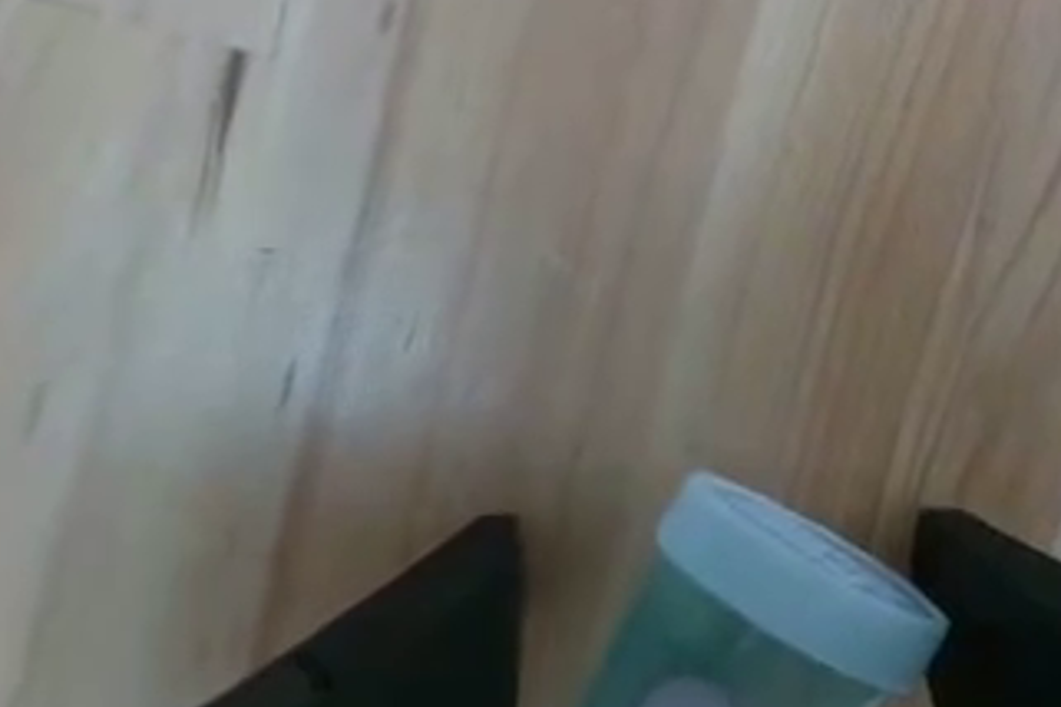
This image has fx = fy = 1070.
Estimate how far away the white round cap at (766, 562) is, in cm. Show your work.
True size ≈ 2.4 cm
Opposite edges: (672, 506), (927, 659)
Size in pixels = √((927 − 672)² + (659 − 506)²) = 297 px
Distance from the camera = focal length × true size ÷ size in pixels = 1070 × 2.4 ÷ 297 = 8.6 cm
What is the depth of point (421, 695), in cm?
7.1
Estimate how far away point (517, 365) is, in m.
0.11
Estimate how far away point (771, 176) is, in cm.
10.8
